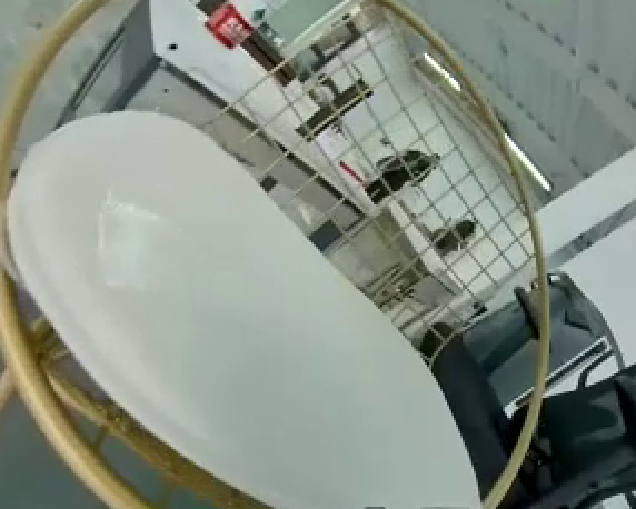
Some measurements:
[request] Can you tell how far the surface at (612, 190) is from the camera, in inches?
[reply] about 67.6 inches
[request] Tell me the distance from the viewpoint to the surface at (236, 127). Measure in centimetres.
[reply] about 62.4 centimetres
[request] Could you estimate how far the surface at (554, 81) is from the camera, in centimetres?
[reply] about 308.4 centimetres
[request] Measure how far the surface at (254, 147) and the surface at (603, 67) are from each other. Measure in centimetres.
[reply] about 327.2 centimetres
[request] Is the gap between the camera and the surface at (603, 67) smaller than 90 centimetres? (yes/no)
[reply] no
